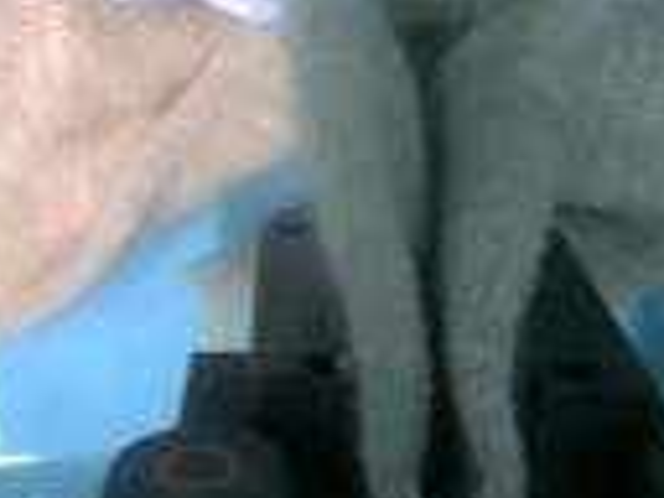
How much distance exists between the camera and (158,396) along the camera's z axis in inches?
5.82

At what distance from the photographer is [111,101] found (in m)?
0.12

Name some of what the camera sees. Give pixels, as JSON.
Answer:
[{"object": "grey-green sock", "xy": [542, 44]}]

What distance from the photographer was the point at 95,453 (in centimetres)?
15.1

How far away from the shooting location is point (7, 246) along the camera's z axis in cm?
13.2

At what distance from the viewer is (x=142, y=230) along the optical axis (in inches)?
5.05

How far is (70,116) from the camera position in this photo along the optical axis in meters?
0.12

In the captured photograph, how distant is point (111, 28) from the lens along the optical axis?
120 mm

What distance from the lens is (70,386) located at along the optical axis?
0.481 feet
